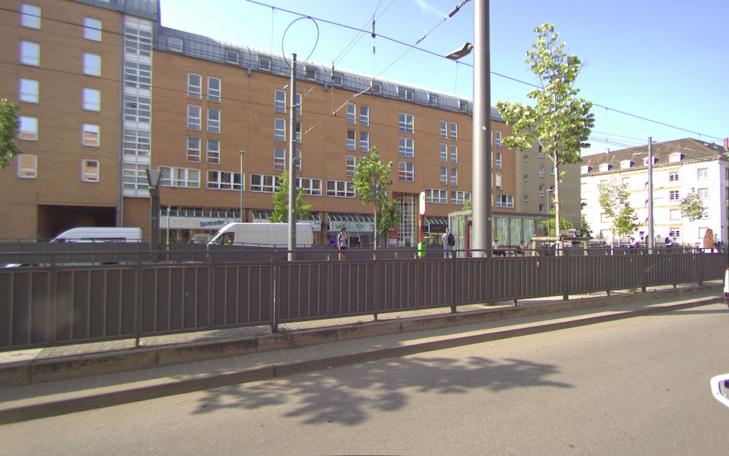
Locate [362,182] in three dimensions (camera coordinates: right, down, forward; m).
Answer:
(-0.22, -2.20, 17.94)

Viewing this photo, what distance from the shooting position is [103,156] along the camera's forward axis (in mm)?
30392

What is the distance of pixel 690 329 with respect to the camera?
6.21 metres

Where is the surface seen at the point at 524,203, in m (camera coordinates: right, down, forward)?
(21.94, -3.69, 52.15)

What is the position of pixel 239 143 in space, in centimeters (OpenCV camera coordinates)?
(-1206, -788, 3530)

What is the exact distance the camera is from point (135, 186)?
31521mm

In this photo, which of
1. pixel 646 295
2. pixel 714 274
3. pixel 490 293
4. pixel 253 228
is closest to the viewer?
pixel 490 293

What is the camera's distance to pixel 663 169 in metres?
67.1

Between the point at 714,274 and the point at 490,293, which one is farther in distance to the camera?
the point at 714,274

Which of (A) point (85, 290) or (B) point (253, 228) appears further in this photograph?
(B) point (253, 228)

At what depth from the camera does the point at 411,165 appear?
4447cm

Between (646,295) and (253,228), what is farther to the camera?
(253,228)

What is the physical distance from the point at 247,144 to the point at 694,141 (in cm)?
7621

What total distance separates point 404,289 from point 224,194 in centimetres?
3246

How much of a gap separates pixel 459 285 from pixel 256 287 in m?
3.21

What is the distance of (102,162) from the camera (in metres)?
30.4

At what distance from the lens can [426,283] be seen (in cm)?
567

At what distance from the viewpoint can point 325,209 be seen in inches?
1549

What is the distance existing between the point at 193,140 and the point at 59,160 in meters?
10.2

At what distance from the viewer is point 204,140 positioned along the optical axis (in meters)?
33.9

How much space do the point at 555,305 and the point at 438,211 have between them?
3947 centimetres

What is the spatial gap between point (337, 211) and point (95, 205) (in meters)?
21.7

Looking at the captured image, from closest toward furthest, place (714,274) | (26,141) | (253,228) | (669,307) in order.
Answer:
(714,274) → (669,307) → (253,228) → (26,141)
